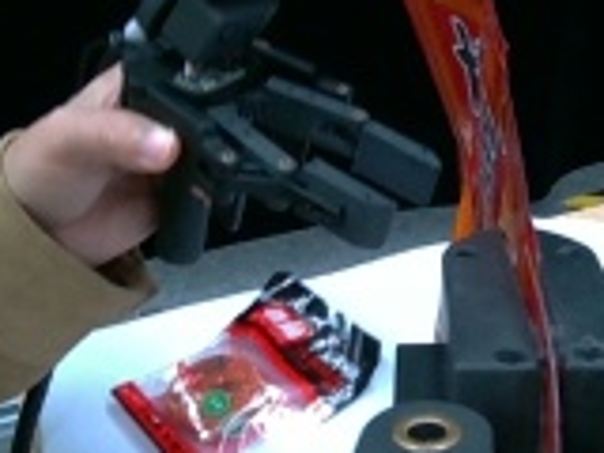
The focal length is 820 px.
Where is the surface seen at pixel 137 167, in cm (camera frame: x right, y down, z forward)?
(-6.4, -2.3, 34.7)

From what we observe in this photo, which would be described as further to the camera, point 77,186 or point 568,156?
point 568,156

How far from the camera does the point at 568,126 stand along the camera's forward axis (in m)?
1.599

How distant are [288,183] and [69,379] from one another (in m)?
0.315

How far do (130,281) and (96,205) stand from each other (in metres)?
0.045

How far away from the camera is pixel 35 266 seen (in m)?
0.380

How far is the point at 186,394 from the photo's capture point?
532mm

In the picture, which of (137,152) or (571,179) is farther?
(571,179)

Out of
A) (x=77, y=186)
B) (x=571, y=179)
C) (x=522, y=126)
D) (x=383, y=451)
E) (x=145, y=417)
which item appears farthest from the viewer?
(x=571, y=179)

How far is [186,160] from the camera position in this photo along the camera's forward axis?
1.144ft

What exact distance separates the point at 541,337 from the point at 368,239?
0.253m

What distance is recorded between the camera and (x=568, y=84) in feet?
5.049

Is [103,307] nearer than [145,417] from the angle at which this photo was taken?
Yes

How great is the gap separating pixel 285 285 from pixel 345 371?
0.291 ft

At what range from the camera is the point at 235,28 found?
1.171 ft

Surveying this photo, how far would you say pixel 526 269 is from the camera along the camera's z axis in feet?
0.291

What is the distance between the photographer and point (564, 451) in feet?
0.248

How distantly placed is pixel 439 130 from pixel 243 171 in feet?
4.027

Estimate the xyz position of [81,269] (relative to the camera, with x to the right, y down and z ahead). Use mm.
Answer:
(-95, 19, 385)

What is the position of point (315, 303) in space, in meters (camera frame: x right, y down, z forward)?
(0.011, 0.055, 0.593)

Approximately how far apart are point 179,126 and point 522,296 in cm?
27.0

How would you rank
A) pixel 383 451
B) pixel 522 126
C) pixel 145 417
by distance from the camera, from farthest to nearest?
pixel 522 126, pixel 145 417, pixel 383 451

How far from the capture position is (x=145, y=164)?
1.131 feet
